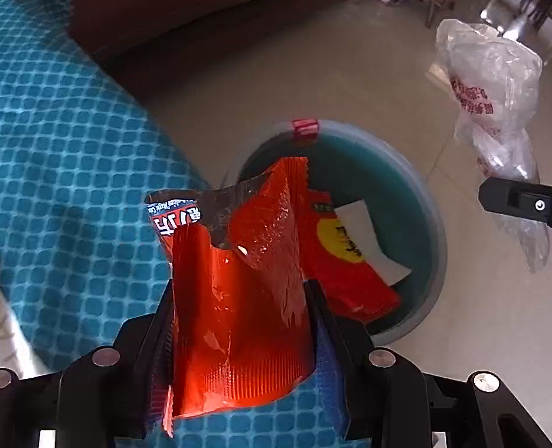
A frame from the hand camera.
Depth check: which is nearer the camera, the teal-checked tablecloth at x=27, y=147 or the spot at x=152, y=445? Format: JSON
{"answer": "spot at x=152, y=445"}

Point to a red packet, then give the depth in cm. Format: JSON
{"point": [339, 265], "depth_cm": 38.0}

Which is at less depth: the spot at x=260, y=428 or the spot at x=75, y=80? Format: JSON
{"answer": "spot at x=260, y=428"}

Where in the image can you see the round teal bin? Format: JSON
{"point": [421, 231]}

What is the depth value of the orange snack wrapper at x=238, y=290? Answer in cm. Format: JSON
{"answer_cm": 8.7}

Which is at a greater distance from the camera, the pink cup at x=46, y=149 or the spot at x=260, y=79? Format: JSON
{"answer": null}

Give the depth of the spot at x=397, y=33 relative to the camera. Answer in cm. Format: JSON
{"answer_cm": 142.6}

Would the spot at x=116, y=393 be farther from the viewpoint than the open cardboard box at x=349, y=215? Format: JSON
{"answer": null}

